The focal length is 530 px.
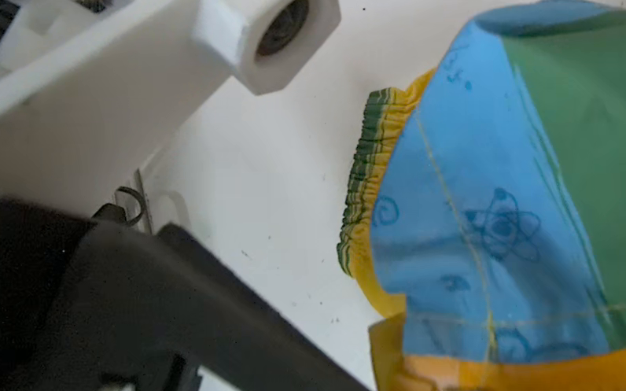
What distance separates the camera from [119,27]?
0.116 meters

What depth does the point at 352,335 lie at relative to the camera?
0.252m

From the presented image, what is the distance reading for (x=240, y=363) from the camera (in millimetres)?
99

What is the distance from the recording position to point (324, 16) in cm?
13.3

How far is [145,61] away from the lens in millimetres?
121

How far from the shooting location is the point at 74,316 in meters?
0.100

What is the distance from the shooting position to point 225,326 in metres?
0.102

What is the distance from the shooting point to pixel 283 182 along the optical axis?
1.041 feet

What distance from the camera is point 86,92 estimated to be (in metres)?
0.115

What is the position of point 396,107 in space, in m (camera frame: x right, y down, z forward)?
(0.041, -0.040, 0.252)
